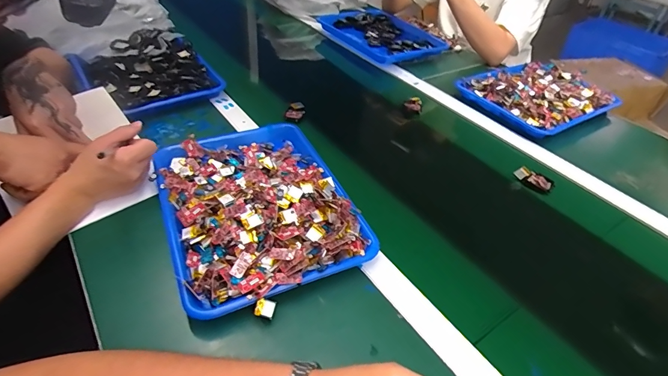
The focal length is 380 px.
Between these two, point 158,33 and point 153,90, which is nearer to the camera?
point 153,90

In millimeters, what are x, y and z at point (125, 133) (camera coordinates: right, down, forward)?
(-295, -77, 543)

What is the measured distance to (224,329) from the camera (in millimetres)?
439

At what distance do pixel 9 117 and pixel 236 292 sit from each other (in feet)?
1.731

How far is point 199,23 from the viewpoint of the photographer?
113.7 centimetres

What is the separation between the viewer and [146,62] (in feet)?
2.702

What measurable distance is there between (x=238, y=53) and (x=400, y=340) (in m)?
1.145

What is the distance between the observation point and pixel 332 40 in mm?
1062

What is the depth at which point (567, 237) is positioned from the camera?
3.276 ft

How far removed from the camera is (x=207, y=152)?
24.69 inches

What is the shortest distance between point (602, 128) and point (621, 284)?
36.7 cm

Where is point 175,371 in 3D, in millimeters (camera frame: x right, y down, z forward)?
(-139, 162, 339)

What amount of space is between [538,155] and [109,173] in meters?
0.745

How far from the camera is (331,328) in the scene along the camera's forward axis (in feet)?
1.472

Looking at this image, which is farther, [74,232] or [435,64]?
[435,64]

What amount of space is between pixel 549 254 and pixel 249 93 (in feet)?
3.493

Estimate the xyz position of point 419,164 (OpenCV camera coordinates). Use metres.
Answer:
(0.300, -0.082, 1.359)

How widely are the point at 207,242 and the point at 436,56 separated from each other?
2.613ft

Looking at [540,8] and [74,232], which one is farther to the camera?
[540,8]

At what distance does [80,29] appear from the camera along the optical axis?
832 millimetres

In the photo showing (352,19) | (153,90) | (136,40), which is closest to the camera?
(153,90)

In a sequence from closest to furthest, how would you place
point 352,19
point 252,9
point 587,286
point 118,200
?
1. point 118,200
2. point 587,286
3. point 352,19
4. point 252,9

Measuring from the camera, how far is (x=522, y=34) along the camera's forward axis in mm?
1002
